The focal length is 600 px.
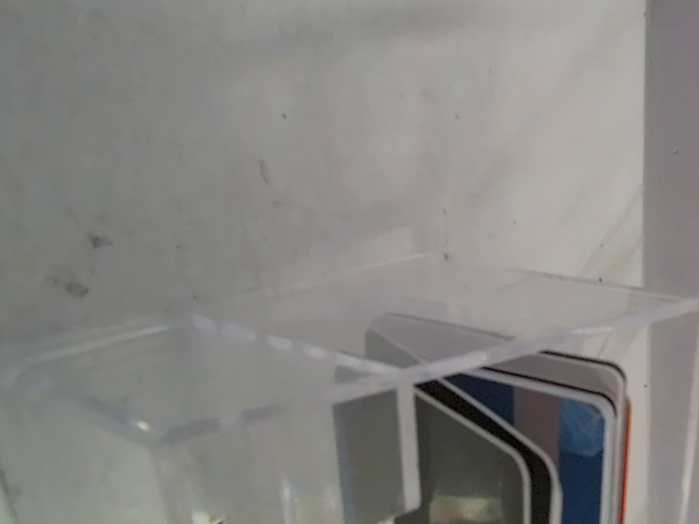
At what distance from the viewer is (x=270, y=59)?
0.445 ft

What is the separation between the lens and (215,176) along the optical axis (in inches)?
5.21

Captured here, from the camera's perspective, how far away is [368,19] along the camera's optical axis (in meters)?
0.146

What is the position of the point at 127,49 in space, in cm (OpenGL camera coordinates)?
(-3.6, 3.3, -12.2)

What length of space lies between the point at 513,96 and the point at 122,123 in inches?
4.06

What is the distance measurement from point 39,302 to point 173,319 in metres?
0.022

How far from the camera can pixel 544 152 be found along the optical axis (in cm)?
18.7

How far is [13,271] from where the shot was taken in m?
0.117

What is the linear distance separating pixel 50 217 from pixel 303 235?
47 millimetres

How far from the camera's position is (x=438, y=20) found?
15.7 centimetres

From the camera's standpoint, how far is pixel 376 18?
14.8 centimetres

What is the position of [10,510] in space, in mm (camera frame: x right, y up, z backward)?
(-58, -42, -120)

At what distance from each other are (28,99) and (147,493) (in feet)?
0.229

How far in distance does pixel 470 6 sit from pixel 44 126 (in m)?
0.101

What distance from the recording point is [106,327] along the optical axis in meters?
0.125

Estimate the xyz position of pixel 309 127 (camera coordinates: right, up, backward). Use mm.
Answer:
(-7, 27, -142)

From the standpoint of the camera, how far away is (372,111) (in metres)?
0.150
